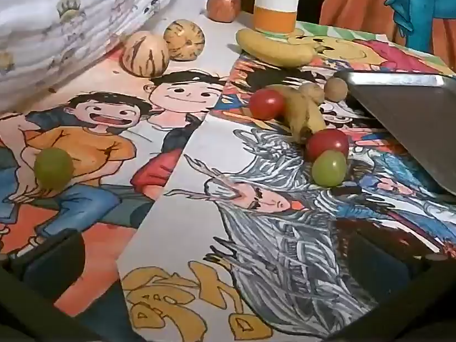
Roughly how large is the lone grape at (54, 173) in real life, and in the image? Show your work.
True size ≈ 2.8 cm
Edge pixels: (50, 148), (58, 193)
Size in the image = √((58 − 50)² + (193 − 148)²) = 46 px
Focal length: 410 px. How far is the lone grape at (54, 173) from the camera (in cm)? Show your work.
Distance = focal length × true size ÷ size in the image = 410 × 2.8 ÷ 46 = 25.0 cm
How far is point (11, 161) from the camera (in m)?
0.252
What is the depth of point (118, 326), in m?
0.154
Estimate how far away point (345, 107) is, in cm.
43.7
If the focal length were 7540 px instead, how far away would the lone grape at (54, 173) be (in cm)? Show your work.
Distance = focal length × true size ÷ size in the image = 7540 × 2.8 ÷ 46 = 459.0 cm
